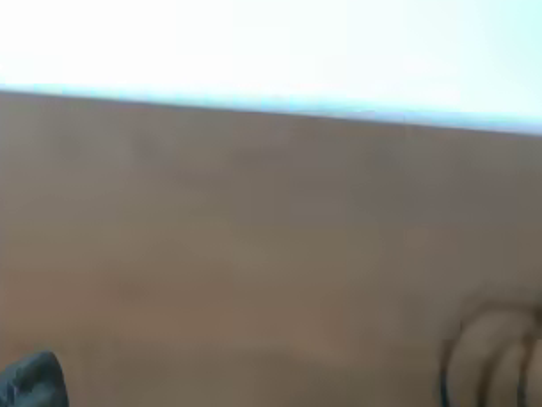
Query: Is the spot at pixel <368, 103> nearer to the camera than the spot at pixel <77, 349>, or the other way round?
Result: the spot at pixel <77, 349>
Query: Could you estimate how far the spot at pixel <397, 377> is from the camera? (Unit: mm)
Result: roughly 389 mm
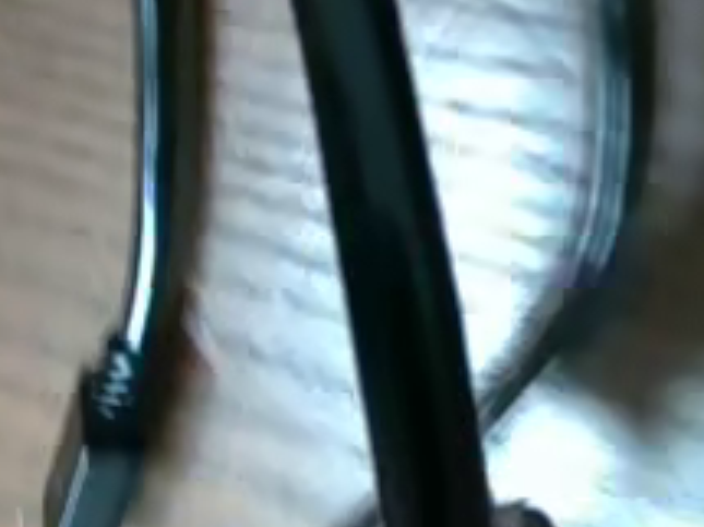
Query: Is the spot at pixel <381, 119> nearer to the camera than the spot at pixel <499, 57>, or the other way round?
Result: the spot at pixel <381, 119>
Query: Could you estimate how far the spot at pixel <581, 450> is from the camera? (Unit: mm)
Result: roughly 111 mm
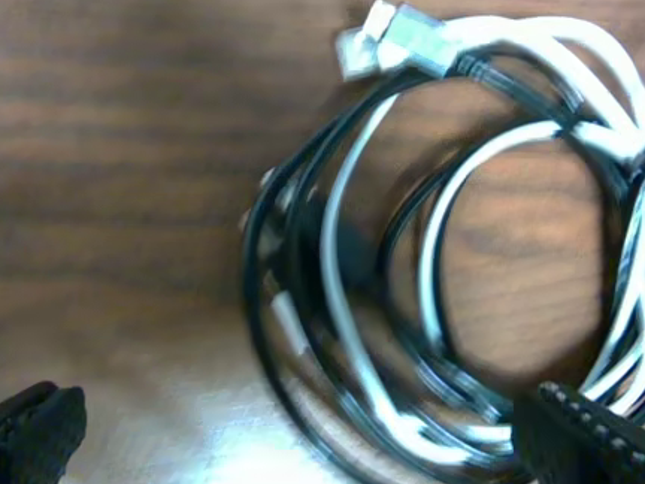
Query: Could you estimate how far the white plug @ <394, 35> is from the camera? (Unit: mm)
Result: roughly 133 mm
